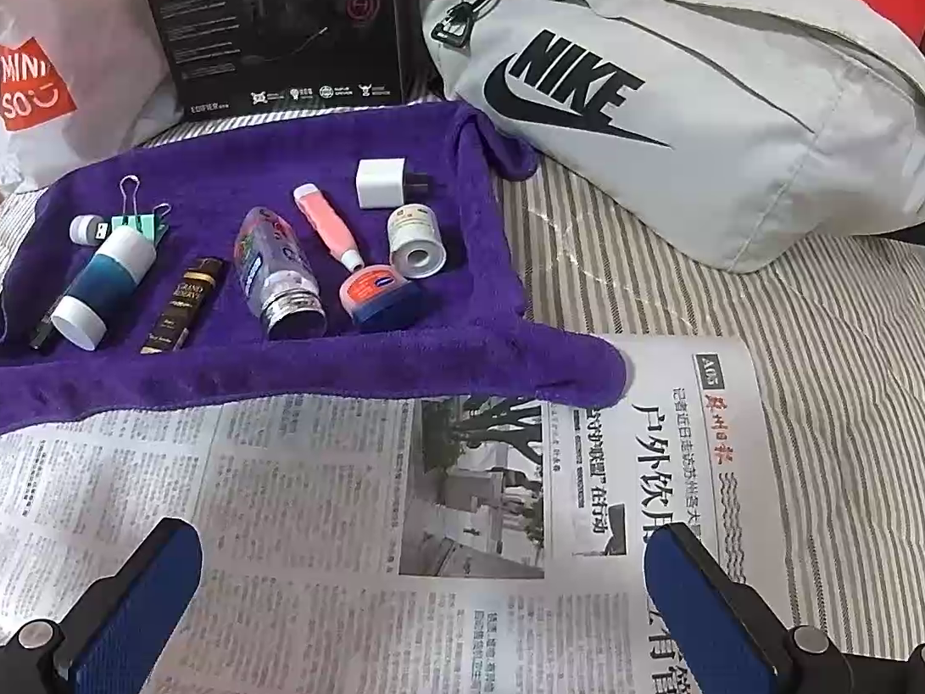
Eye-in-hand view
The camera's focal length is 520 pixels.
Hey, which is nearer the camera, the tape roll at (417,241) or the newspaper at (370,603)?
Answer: the newspaper
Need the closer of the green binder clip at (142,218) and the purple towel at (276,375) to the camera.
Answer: the purple towel
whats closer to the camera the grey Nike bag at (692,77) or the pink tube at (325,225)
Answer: the grey Nike bag
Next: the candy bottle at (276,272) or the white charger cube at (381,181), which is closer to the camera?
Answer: the candy bottle
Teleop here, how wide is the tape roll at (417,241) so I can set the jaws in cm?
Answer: 2.8 centimeters
